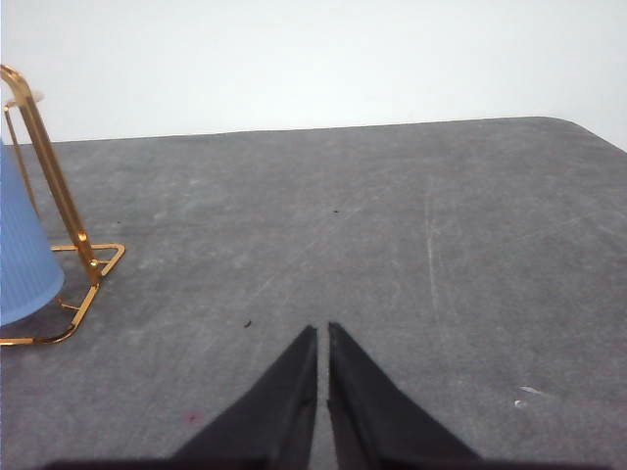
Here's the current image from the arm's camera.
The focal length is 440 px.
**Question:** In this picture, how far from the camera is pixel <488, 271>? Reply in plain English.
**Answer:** Close to 35.9 cm.

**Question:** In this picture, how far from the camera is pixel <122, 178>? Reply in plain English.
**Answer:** Close to 55.9 cm.

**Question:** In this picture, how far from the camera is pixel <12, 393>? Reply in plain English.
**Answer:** Close to 27.2 cm.

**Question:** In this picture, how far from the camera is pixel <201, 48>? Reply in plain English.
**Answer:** Close to 64.4 cm.

